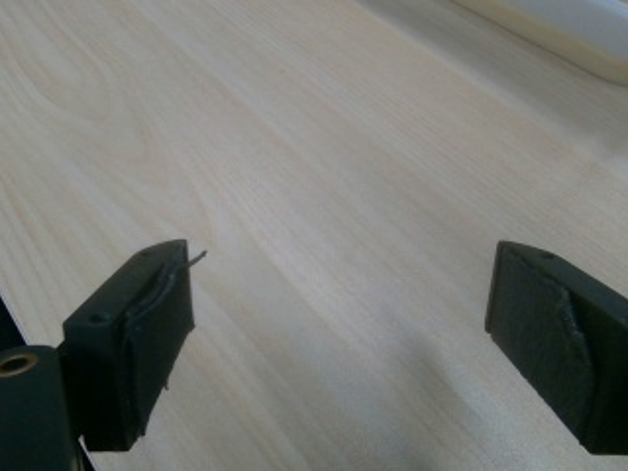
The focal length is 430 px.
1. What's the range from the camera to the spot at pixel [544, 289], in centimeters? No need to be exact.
It's about 8 centimeters away.
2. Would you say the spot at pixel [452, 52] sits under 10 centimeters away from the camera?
Nope.
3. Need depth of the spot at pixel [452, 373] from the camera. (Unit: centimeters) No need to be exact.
12 centimeters, roughly.
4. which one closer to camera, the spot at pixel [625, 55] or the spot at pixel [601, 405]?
The spot at pixel [601, 405] is closer to the camera.
